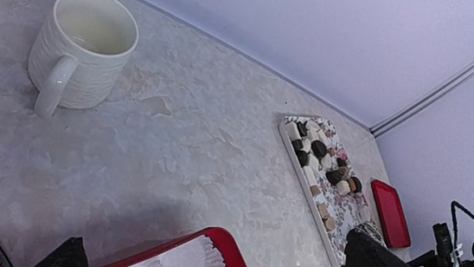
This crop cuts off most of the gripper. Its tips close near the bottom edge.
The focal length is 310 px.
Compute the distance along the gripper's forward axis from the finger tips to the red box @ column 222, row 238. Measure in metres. 0.126 metres in the pointing direction.
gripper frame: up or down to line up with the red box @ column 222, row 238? Shift down.
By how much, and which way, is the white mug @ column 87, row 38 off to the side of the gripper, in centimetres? Close to 13.9 centimetres to the left.
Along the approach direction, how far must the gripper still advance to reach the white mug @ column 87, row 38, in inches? The white mug @ column 87, row 38: 10.0 inches.
